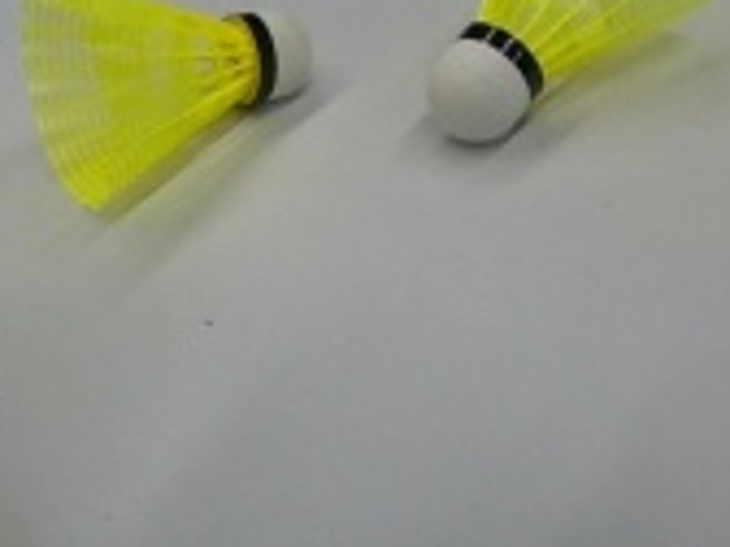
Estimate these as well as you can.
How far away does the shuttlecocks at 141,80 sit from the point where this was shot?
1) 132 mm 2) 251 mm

2

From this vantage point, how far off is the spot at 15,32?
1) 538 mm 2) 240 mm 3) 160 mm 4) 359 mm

4

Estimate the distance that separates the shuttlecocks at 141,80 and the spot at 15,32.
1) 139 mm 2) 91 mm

1

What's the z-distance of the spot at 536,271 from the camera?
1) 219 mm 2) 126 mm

1

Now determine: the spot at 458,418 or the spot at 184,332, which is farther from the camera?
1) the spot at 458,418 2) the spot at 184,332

2

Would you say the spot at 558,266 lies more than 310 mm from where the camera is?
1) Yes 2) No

2

